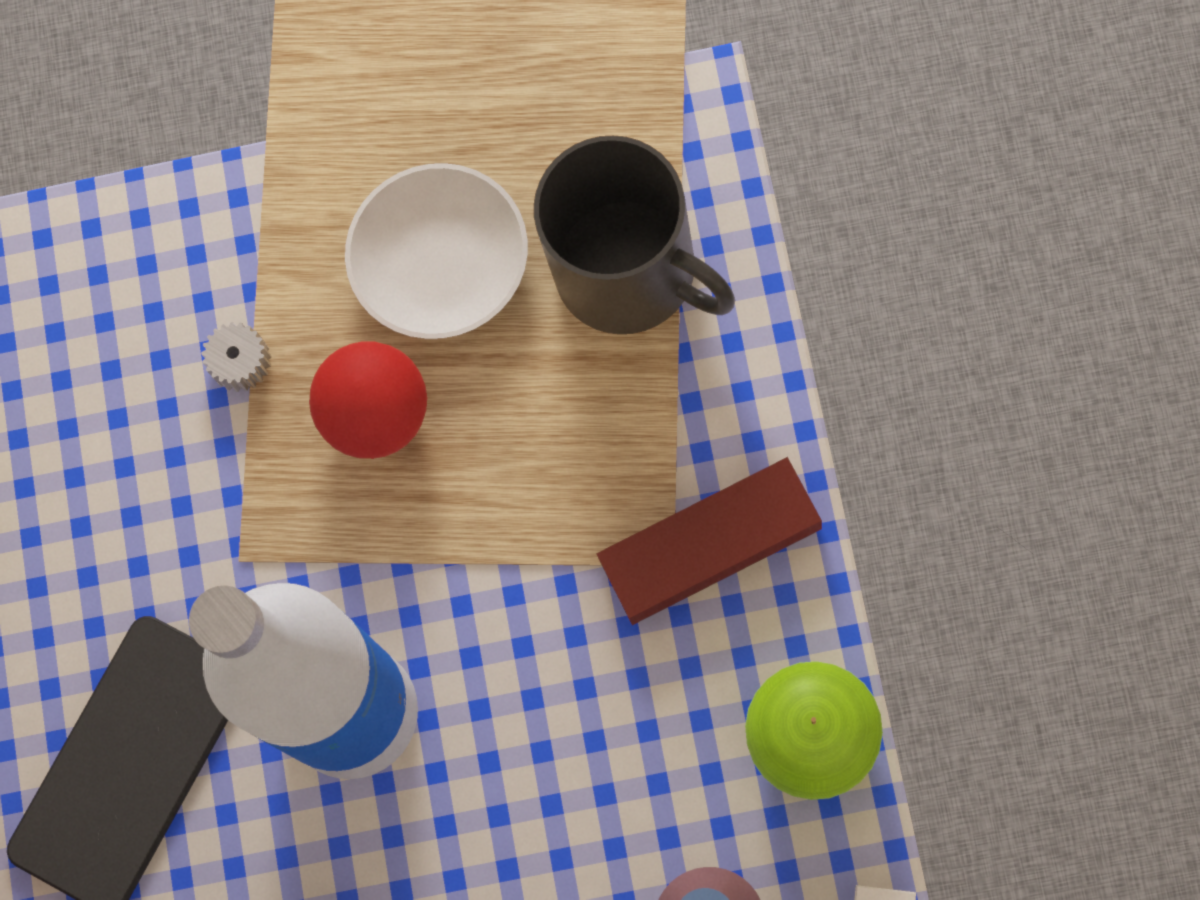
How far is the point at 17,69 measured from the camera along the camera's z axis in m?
2.438

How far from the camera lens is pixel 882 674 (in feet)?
7.248

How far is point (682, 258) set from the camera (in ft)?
4.249

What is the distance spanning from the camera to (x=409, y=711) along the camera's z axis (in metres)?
1.314

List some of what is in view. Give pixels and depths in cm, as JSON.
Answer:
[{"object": "block", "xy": [710, 540], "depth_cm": 132.3}, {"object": "bottle", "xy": [304, 678], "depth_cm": 112.8}]

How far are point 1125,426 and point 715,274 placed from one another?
104.5 cm

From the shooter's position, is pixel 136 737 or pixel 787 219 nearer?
pixel 136 737

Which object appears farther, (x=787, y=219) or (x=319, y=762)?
(x=787, y=219)

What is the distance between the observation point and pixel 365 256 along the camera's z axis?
1.393m

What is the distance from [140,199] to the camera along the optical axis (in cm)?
143.1

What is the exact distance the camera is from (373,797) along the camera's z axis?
1331 mm

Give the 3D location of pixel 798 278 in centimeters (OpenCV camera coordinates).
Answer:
(19.2, -16.6, 230.9)

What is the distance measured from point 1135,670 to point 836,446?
0.346 m

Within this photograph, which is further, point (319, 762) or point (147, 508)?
point (147, 508)

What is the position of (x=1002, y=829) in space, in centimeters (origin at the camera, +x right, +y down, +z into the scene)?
(36.6, 34.5, 216.5)

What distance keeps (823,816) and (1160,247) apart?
113.4 cm

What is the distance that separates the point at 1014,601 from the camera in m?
2.215

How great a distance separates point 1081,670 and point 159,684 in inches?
43.11
